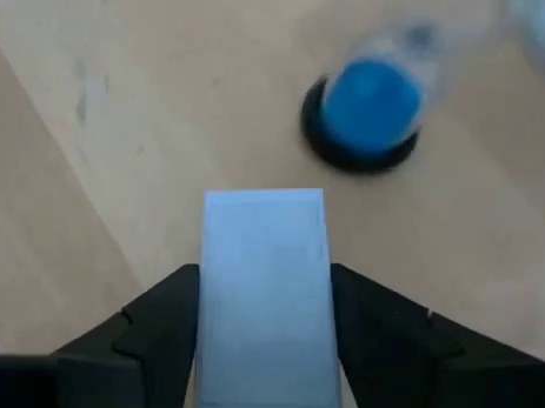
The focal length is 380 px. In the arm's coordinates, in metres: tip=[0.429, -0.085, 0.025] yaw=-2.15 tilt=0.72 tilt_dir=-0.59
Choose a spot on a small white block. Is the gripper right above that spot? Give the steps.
Small white block: at (265, 293)
Spot straight below the gripper: (262, 278)
Gap right in the picture ≈ -0.001 m
Gap up in the picture ≈ -0.006 m
Picture right, in the arm's axes = (cos(yaw), sin(yaw)) = (cos(-2.15), sin(-2.15)) = (-0.547, -0.837)
Picture up, in the arm's axes = (-sin(yaw), cos(yaw)) = (0.837, -0.547)
Move = gap right · picture right + gap up · picture up = -0.001 · (-0.547, -0.837) + (-0.006) · (0.837, -0.547) = (-0.004, 0.004) m
Goal = tip + move = (0.429, -0.085) + (-0.004, 0.004) = (0.425, -0.081) m
Length of the move = √((-0.004)² + 0.004²) = 0.006 m
Lined up (within 0.02 m)? 0.006 < 0.02, so yes
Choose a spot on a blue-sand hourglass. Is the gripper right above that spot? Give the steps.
Blue-sand hourglass: at (361, 108)
Spot straight below the gripper: (262, 278)
Gap right in the picture ≈ 0.036 m
Gap up in the picture ≈ 0.057 m
Picture right, in the arm's axes = (cos(yaw), sin(yaw)) = (cos(-2.15), sin(-2.15)) = (-0.547, -0.837)
Picture up, in the arm's axes = (-sin(yaw), cos(yaw)) = (0.837, -0.547)
Move = gap right · picture right + gap up · picture up = 0.036 · (-0.547, -0.837) + 0.057 · (0.837, -0.547) = (0.028, -0.061) m
Goal = tip + move = (0.429, -0.085) + (0.028, -0.061) = (0.457, -0.146) m
Length of the move = √(0.028² + (-0.061)²) = 0.067 m
Lined up (within 0.02 m)? 0.067 ≥ 0.02, so no
